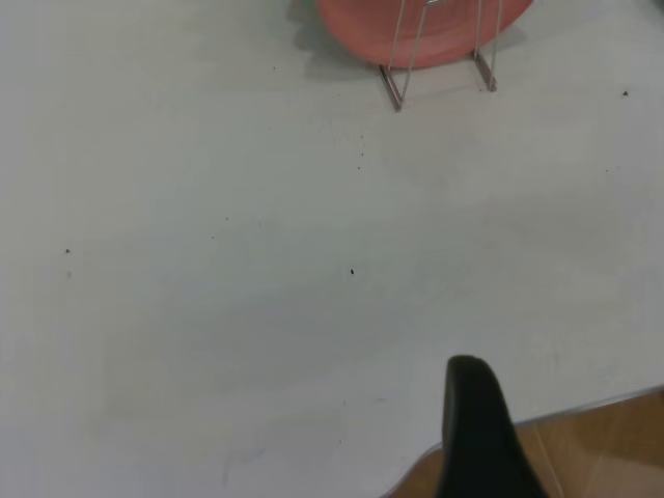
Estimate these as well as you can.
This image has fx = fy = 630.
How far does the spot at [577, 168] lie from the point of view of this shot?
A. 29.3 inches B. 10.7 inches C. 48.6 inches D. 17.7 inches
D.
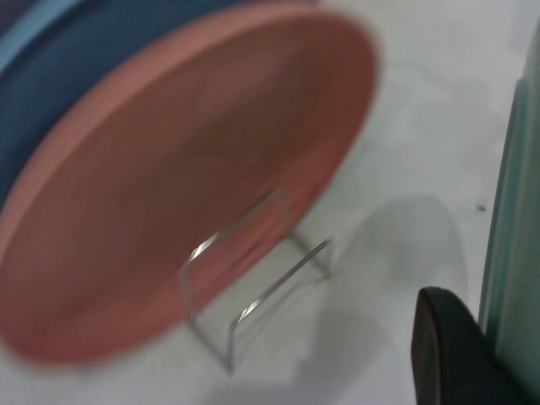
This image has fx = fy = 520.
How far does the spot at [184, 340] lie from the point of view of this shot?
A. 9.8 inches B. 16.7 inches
A.
